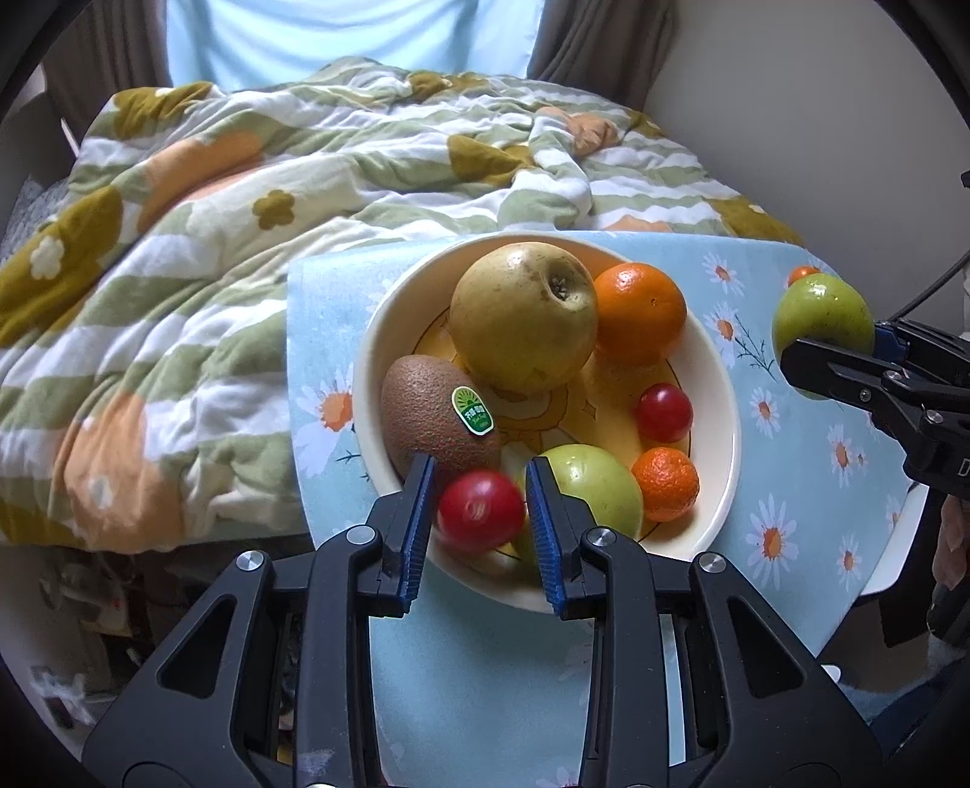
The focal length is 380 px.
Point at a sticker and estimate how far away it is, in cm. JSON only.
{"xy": [466, 403], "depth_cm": 14.2}
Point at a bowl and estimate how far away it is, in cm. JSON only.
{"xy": [409, 318], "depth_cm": 17.9}
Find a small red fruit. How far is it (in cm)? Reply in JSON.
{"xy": [479, 510], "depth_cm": 11.7}
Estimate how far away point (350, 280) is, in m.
0.215
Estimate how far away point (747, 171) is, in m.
0.790
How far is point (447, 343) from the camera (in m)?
0.194
